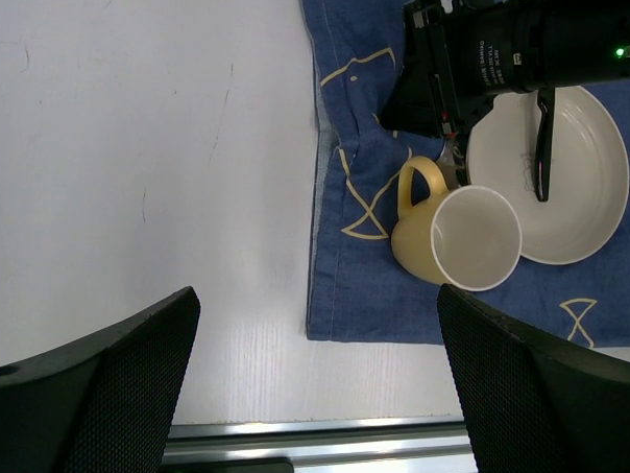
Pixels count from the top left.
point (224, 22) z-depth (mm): 375
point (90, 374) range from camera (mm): 79
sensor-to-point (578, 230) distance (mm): 427
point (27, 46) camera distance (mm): 342
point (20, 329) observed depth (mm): 327
